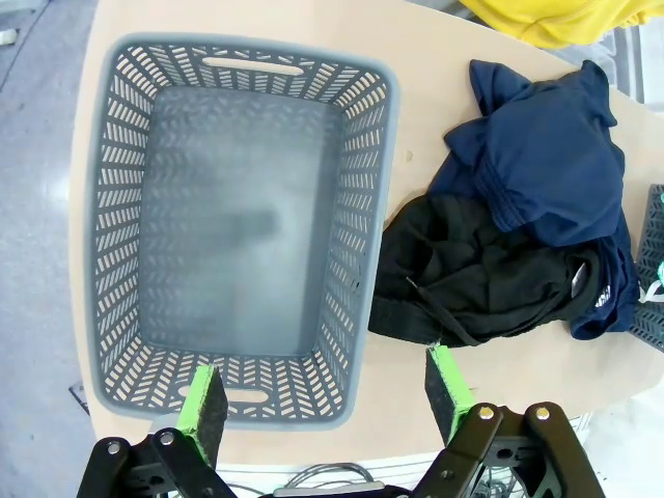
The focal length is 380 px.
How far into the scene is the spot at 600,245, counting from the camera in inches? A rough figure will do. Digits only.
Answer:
16
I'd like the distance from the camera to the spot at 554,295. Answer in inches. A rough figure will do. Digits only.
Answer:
15
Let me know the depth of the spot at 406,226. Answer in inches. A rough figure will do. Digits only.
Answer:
16
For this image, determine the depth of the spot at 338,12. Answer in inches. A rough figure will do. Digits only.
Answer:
14
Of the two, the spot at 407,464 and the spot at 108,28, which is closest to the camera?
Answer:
spot at 108,28
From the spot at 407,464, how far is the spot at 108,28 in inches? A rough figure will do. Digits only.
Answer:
34
